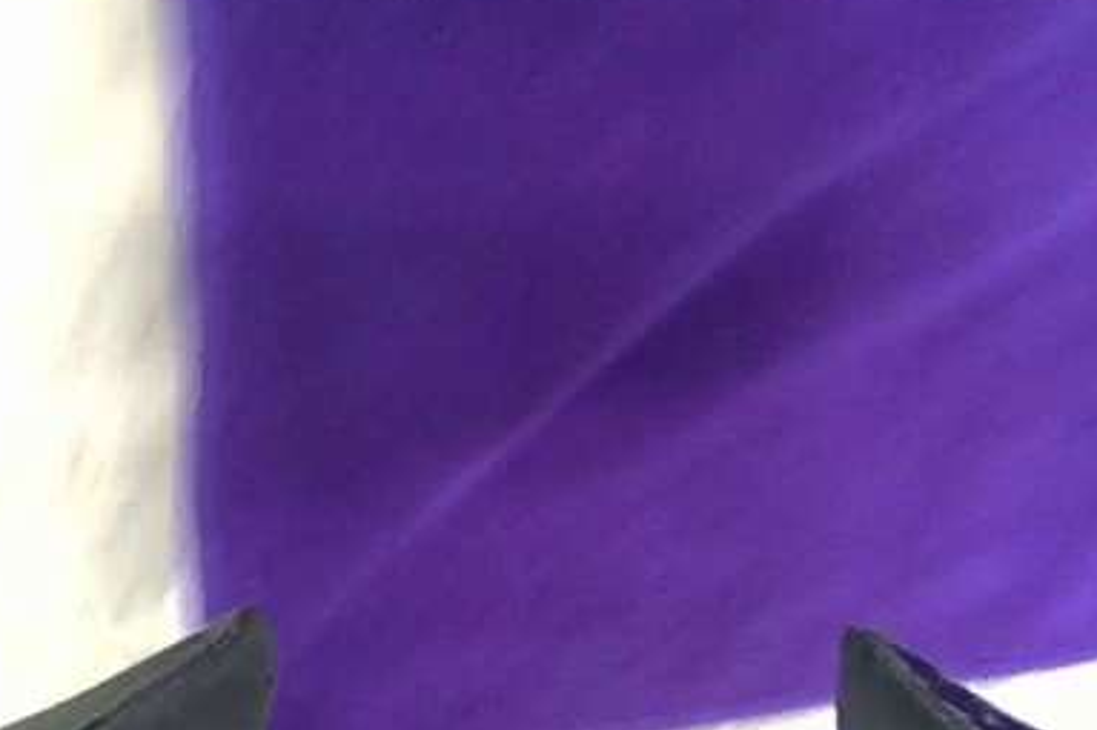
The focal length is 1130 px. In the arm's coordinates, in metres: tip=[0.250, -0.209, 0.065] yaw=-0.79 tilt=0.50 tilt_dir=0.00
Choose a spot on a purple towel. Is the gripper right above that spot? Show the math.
Purple towel: pixel (748, 236)
Going straight down, the gripper lands at: (445, 457)
Gap right in the image: about 0.055 m
Gap up in the image: about 0.034 m
Image right, in the arm's axes = (cos(yaw), sin(yaw)) = (cos(-0.79), sin(-0.79)) = (0.704, -0.710)
Image up, in the arm's axes = (-sin(yaw), cos(yaw)) = (0.710, 0.704)
Move = gap right * image right + gap up * image up = 0.055 * (0.704, -0.710) + 0.034 * (0.710, 0.704) = (0.063, -0.015) m
New position = tip + move = (0.250, -0.209) + (0.063, -0.015) = (0.313, -0.224) m
Distance to move = sqrt(0.063^2 + (-0.015)^2) = 0.065 m
Lined up (within 0.02 m)? 0.065 >= 0.02, so no
